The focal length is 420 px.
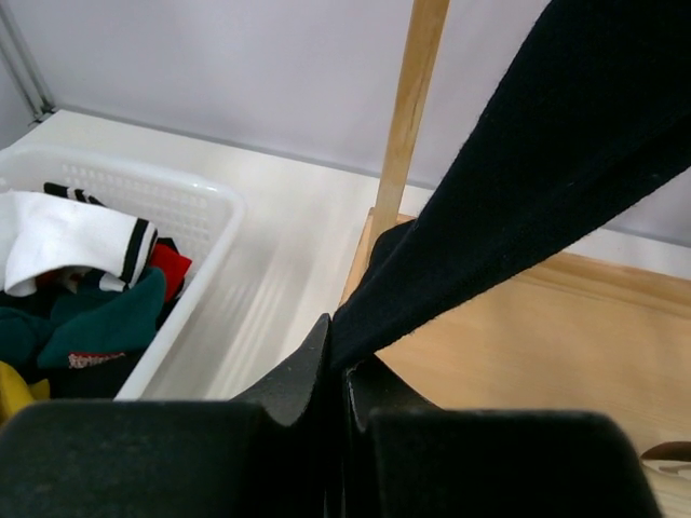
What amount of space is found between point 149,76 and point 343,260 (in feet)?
1.34

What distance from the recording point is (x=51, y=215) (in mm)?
348

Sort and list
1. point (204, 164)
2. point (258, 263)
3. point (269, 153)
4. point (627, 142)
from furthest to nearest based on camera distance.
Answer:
point (269, 153) > point (204, 164) > point (258, 263) > point (627, 142)

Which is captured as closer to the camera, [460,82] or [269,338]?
[269,338]

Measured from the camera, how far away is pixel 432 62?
222 millimetres

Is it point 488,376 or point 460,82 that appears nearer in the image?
point 488,376

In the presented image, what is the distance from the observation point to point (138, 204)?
1.427ft

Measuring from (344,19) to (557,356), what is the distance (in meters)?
0.44

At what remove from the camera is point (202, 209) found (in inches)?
16.53

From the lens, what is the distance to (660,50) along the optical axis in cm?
7.3

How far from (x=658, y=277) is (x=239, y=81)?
22.41 inches

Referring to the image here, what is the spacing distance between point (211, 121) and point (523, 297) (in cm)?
50.8

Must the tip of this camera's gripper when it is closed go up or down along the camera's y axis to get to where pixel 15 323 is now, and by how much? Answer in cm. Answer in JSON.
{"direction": "down", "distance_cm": 2.3}

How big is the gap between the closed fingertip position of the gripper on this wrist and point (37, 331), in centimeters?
28.0

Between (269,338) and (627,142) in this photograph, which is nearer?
(627,142)

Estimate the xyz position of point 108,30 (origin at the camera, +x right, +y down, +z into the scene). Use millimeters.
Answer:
(-326, -320, 576)

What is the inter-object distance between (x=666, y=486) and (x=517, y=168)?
1.161 feet

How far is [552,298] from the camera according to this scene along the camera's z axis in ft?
1.57

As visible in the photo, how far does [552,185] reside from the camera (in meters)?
0.08

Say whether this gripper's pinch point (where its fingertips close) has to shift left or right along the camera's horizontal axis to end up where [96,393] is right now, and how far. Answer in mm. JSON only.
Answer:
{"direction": "left", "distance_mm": 182}

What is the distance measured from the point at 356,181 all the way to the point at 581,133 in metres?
0.53

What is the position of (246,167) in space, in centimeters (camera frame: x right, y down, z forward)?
(-14.0, -13.5, 60.0)

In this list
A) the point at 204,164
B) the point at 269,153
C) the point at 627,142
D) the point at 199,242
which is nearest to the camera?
the point at 627,142

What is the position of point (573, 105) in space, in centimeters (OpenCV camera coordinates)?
(4.4, -3.0, 8.1)

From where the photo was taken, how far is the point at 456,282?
88mm

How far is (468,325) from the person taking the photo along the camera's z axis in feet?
1.46

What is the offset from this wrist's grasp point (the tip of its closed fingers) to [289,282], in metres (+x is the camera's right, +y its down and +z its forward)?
(-0.058, 0.002, 0.323)
